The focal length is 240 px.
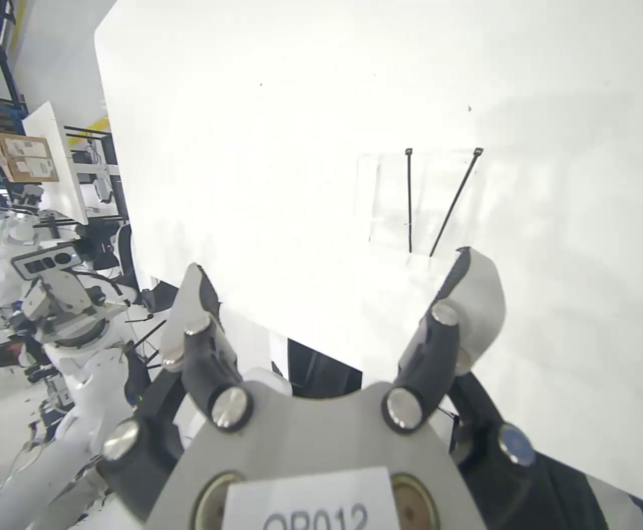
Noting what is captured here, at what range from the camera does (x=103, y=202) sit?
2440 millimetres

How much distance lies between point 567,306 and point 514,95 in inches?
6.52

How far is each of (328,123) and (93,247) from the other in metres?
3.028

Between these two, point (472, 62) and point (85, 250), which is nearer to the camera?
point (472, 62)

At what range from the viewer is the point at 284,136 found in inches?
11.22

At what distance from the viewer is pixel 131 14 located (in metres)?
0.410

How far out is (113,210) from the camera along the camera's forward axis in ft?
7.856

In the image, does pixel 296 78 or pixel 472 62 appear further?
pixel 296 78

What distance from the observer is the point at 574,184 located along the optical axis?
0.525ft

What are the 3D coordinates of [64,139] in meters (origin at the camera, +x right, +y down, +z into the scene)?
(-1.240, -0.543, 1.050)

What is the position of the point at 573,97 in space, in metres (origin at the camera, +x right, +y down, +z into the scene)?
(0.166, -0.105, 0.151)

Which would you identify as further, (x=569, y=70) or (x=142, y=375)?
(x=142, y=375)

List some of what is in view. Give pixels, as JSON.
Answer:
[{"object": "zip ties", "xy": [410, 200]}]

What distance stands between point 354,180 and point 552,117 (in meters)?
0.156

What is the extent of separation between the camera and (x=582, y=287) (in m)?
0.168

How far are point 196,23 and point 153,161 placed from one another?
0.273 metres

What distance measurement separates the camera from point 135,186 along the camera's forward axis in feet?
1.809

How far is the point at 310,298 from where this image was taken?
1.050ft
